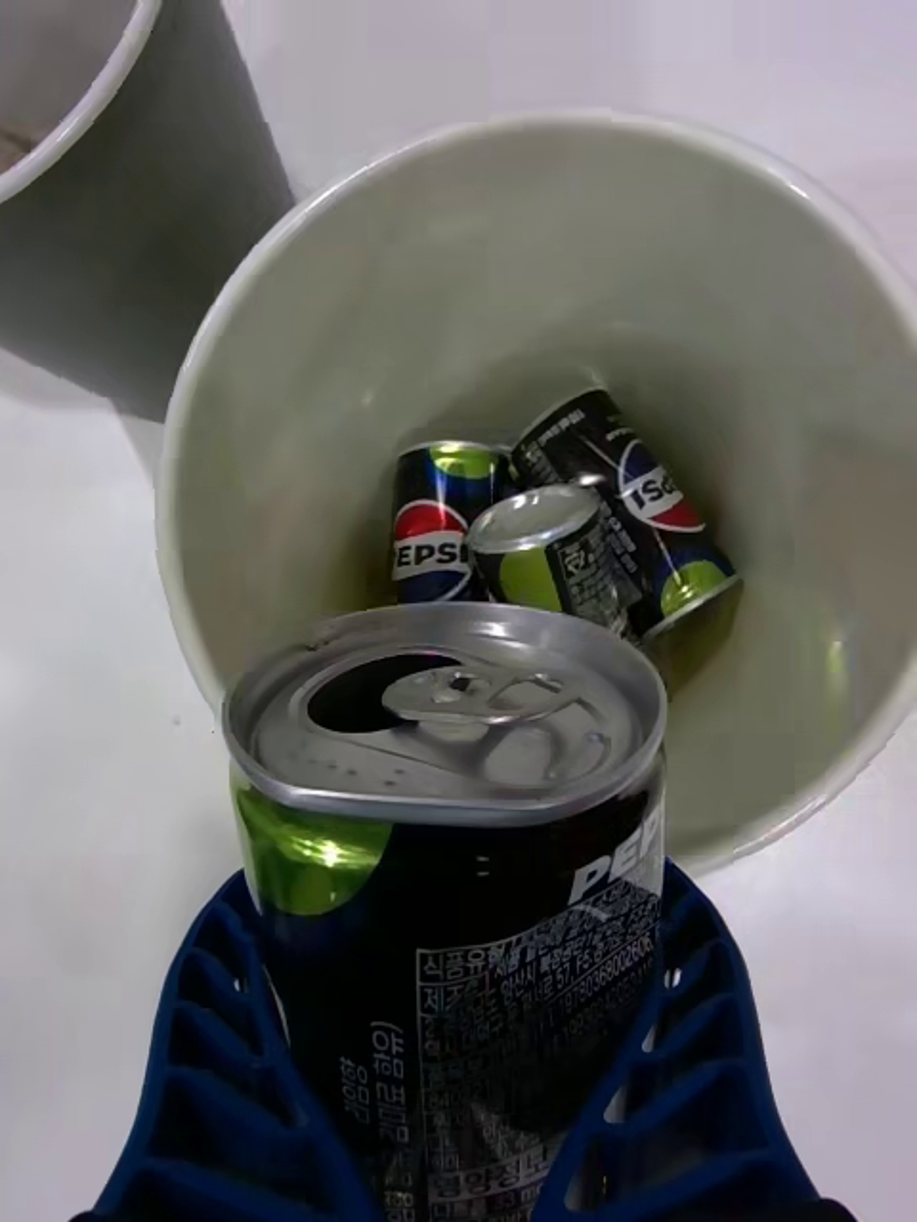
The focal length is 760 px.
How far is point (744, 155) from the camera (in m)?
0.189
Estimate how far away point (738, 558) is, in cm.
31.3
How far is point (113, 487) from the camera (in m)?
0.453
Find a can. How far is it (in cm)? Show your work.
Position in the image: (663, 558)
Edges: (549, 411), (693, 610)
Span in the image = √((693 - 549)² + (610 - 411)²) = 246 px
Physical span ≈ 10.3 cm
Distance = focal length · physical span / span in the image = 760 · 10.3 / 246 = 31.8 cm
